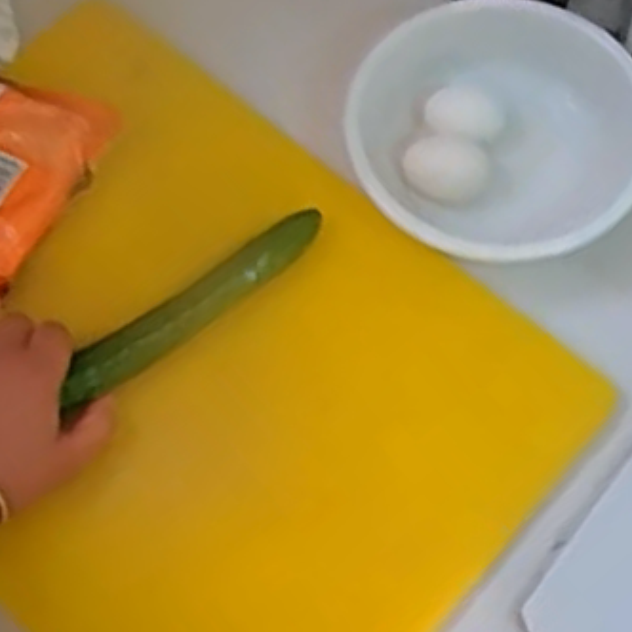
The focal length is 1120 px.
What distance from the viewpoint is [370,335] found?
0.71 meters

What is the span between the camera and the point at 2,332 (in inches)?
25.94

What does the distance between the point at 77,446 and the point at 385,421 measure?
189mm

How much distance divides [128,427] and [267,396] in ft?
0.28

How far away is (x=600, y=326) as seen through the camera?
70.1 cm

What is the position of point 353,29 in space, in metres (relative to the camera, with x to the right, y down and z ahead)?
(0.029, -0.224, 0.862)

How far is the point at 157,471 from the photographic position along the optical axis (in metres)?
0.69

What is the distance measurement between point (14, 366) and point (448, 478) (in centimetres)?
27.0

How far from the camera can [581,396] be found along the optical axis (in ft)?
2.26

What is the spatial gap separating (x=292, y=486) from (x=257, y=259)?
14.2 cm

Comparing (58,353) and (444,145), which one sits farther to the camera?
(444,145)

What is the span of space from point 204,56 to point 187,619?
441 millimetres

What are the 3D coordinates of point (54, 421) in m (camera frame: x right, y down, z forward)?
(-0.152, 0.061, 0.658)

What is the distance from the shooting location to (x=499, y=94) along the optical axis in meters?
0.73

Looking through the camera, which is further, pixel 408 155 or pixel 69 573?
pixel 408 155

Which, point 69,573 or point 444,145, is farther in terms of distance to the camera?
point 444,145

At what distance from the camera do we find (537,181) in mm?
724

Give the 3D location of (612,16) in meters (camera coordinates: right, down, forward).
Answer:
(0.203, -0.205, 0.752)

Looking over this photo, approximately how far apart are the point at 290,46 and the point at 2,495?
1.427 feet

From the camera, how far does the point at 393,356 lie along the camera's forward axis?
70.6 centimetres

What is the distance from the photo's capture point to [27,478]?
628 mm
